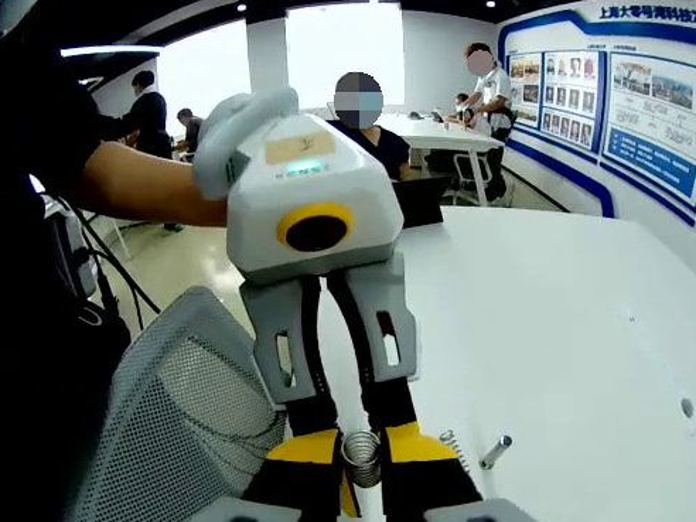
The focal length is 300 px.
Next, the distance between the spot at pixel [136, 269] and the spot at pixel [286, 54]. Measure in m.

Approx. 3.641 meters

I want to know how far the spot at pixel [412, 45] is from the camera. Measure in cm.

Approx. 354.4 centimeters

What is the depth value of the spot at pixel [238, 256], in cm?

Approx. 11.7 centimeters

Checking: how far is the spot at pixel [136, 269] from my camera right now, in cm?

Approx. 227.9 centimeters

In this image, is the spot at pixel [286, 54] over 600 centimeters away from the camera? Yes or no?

No

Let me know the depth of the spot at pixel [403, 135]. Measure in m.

Approx. 2.026 meters

